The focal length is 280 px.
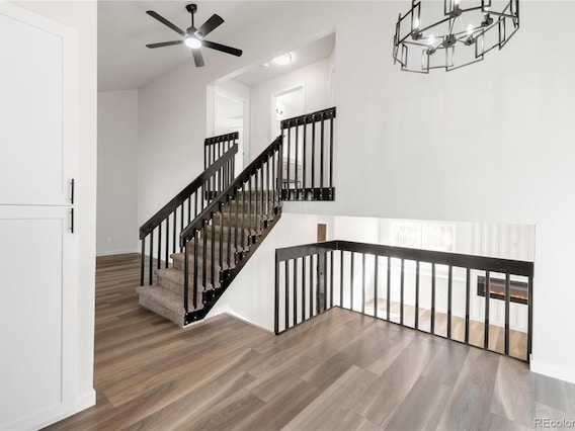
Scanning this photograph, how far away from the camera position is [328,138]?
4549 millimetres

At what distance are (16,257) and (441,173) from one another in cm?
317

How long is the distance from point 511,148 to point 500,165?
0.48 ft

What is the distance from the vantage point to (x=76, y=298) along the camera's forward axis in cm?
157

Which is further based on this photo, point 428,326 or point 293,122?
point 428,326

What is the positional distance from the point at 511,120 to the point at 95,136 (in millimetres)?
3078

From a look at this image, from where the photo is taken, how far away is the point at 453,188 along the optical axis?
8.63 ft

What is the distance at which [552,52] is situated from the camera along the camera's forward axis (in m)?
2.18

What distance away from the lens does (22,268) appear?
4.54 feet

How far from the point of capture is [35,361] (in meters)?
1.43

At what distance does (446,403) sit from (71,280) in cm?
238

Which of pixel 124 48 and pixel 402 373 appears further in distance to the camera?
pixel 124 48

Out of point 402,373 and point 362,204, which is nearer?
point 402,373

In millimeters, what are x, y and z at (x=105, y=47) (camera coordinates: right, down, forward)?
(-3081, -2853, 4598)

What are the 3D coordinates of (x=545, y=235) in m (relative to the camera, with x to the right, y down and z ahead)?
(1.95, 0.15, 2.22)

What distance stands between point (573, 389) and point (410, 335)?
1.06 meters

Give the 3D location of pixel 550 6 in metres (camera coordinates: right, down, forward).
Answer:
(1.95, -1.56, 2.18)

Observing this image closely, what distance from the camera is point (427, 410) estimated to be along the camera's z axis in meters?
1.72

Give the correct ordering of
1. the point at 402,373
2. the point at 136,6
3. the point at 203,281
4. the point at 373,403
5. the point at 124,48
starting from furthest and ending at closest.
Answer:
the point at 124,48 → the point at 136,6 → the point at 203,281 → the point at 402,373 → the point at 373,403

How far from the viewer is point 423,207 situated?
2793mm

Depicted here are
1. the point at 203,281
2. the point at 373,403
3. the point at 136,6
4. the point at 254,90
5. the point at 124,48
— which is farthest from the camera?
the point at 254,90

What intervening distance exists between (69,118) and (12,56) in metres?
0.34

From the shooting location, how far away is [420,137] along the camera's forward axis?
9.15 feet
